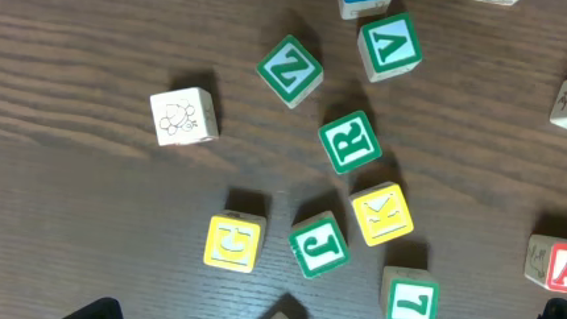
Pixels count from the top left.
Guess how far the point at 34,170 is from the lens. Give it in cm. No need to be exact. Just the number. 30
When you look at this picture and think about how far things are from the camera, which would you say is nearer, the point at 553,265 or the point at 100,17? point at 553,265
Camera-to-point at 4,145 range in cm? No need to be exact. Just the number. 30
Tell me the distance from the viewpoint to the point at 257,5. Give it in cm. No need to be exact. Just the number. 29
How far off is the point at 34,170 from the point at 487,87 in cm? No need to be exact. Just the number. 31
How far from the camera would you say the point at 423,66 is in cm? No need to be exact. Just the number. 28
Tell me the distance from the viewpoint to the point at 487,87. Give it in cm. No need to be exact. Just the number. 27
